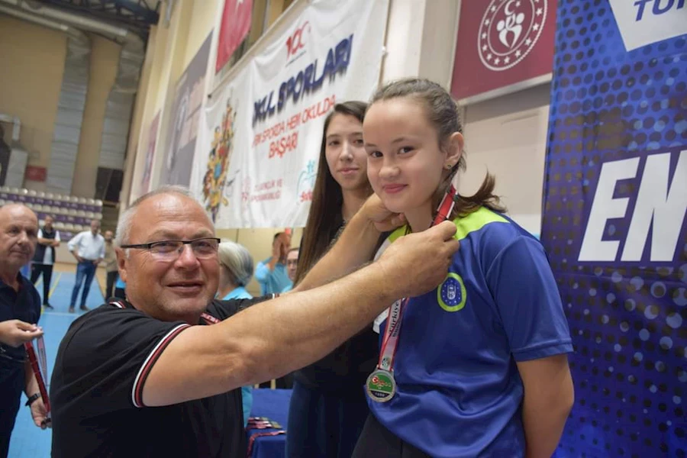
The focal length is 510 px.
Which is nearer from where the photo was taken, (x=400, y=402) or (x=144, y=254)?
(x=400, y=402)

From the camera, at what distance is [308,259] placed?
5.88ft

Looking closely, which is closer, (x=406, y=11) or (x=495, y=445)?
(x=495, y=445)

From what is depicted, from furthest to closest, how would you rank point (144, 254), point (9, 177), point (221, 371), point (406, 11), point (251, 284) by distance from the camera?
point (9, 177) → point (251, 284) → point (406, 11) → point (144, 254) → point (221, 371)

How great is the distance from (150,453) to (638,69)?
1.56 m

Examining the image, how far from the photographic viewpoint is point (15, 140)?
761 inches

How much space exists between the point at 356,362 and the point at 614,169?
0.91 meters

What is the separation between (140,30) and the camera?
19359 millimetres

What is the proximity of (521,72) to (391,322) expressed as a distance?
1599 millimetres

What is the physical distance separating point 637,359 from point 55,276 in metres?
16.9

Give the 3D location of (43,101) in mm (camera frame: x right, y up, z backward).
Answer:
(-11860, 5018, -20172)

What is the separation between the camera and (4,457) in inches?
94.2

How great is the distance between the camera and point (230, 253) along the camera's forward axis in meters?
3.13

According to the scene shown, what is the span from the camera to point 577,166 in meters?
1.52

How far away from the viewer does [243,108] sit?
19.6ft

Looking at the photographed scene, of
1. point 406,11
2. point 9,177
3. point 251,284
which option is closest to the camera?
point 406,11

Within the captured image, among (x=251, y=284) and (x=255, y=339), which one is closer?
(x=255, y=339)

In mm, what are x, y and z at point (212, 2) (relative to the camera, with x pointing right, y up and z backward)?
(-2548, 4406, -9945)

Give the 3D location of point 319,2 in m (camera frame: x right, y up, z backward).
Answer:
(-0.20, 1.87, -4.22)

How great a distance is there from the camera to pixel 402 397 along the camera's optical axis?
3.28ft

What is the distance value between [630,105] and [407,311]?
873mm

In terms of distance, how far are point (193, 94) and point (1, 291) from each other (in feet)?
24.1

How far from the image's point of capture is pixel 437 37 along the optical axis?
109 inches
